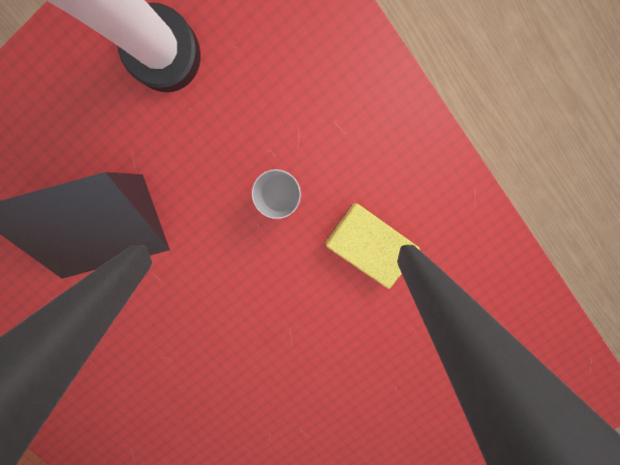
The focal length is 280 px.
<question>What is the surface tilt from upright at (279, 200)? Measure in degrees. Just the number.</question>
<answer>90</answer>
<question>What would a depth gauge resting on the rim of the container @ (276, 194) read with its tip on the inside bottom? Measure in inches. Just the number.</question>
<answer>1.8</answer>
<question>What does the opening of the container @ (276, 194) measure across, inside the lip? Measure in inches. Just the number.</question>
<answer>2.1</answer>
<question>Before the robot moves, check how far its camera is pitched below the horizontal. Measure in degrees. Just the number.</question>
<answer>80</answer>
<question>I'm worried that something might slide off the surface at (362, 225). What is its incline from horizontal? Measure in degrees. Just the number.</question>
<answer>0</answer>
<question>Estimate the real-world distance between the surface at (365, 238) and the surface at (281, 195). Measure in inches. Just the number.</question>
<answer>4.8</answer>
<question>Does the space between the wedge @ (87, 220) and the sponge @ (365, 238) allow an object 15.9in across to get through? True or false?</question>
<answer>False</answer>
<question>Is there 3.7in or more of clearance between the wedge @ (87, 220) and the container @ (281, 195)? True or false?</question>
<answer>True</answer>
